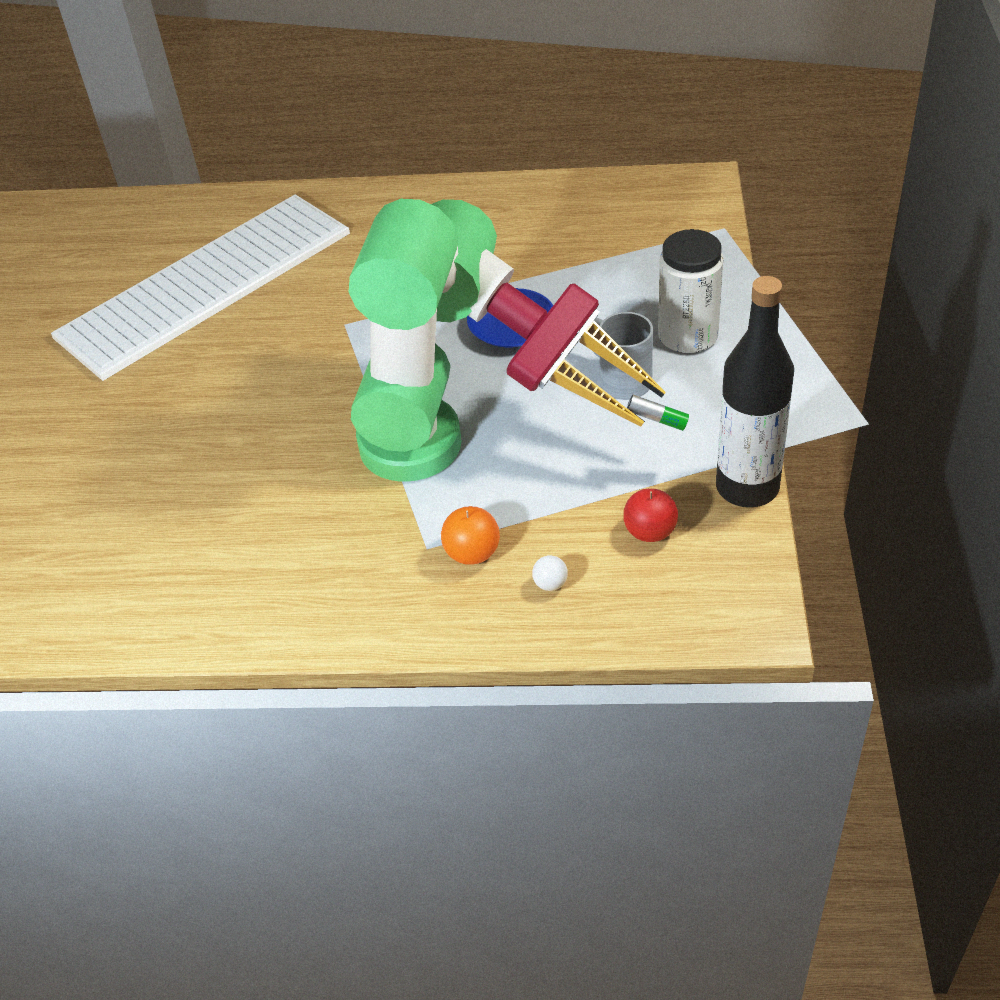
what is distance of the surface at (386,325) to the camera About 1.47 metres
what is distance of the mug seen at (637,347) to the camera About 1.65 metres
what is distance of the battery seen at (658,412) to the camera About 1.55 metres
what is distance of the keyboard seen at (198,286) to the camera About 1.91 metres
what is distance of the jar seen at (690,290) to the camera About 1.68 metres
